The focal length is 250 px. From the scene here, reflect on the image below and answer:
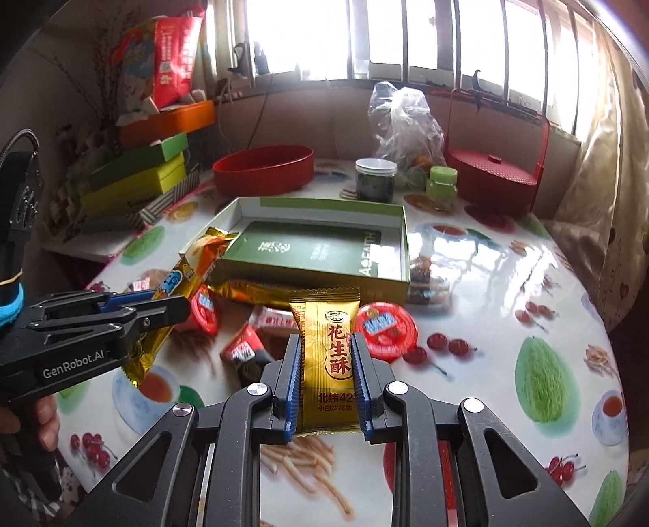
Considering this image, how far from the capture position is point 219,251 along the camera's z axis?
179 mm

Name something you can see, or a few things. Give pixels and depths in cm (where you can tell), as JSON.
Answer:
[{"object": "red-lidded jelly cup", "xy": [385, 330], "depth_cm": 16.1}, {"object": "long gold snack bar", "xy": [183, 280], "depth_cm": 15.5}, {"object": "small gold packet", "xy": [327, 341], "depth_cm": 11.5}, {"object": "table", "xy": [507, 268], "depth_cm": 26.1}, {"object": "green box", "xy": [400, 247]}, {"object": "green booklet", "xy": [308, 247], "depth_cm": 30.0}]

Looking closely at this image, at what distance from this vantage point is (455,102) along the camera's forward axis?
445 mm

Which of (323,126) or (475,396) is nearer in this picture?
(475,396)

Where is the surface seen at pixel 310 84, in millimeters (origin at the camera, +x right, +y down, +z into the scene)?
(-35, -500, 510)

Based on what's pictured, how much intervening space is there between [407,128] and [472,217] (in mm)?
204

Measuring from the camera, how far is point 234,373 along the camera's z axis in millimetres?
183

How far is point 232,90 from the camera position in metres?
0.56

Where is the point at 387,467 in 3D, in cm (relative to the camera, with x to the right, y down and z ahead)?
(4.2, 12.5, 12.5)

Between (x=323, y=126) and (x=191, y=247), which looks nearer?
(x=191, y=247)

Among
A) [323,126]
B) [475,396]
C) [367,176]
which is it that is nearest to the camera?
[475,396]

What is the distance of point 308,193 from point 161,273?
28.0 centimetres

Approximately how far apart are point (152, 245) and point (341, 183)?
1.191ft

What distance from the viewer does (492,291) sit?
9.17 inches

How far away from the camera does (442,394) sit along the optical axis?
159 millimetres

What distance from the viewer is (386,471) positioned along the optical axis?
12.2 cm

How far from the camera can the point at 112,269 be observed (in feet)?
0.95

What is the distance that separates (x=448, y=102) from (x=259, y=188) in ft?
1.67
